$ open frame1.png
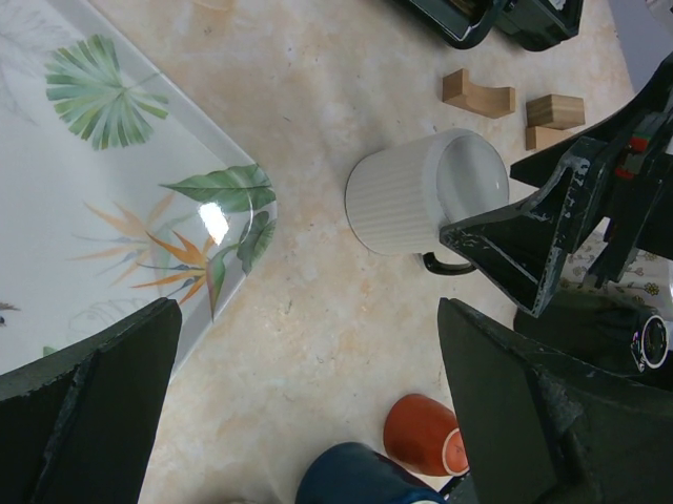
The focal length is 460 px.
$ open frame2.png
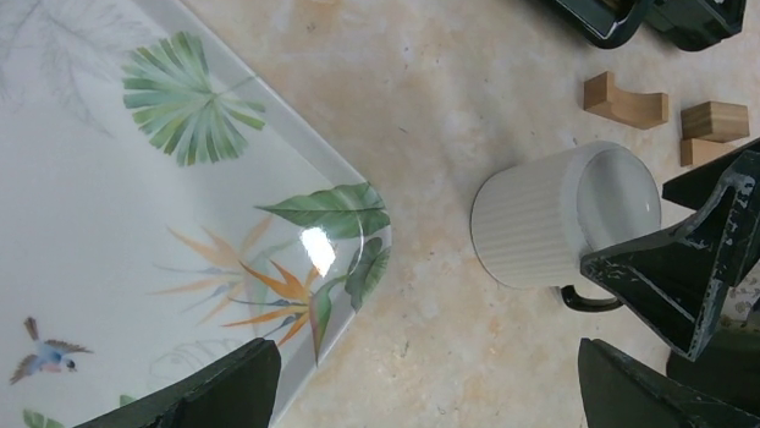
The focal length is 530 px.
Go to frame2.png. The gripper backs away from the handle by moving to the left.
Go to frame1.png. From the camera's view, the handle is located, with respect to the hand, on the right.
